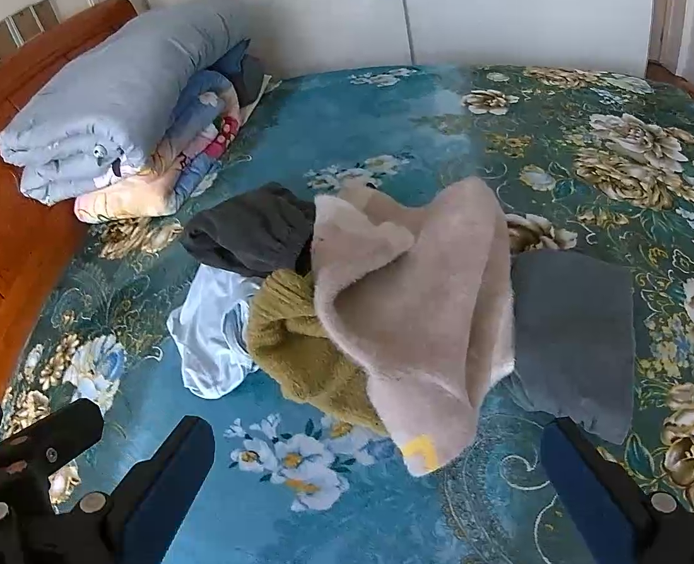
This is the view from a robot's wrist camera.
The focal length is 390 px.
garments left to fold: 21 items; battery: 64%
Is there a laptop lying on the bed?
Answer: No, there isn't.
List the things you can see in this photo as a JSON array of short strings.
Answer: ["floral bed cover", "folded grey-blue quilt", "patterned bedding", "wooden bed frame", "fuzzy pinkish-beige cloth", "mustard knit item", "dark grey cloth", "light blue cloth", "grey cloth", "gripper fingers"]
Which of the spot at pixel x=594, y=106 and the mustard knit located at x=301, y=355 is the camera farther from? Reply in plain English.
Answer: The spot at pixel x=594, y=106 is further away.
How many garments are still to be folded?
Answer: 21 items
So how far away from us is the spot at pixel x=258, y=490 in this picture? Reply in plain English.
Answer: I'd say 44.3 cm.
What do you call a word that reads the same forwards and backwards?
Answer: A palindrome
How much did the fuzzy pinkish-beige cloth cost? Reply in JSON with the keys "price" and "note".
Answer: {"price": null, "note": "The photo can't show what the cloth cost."}
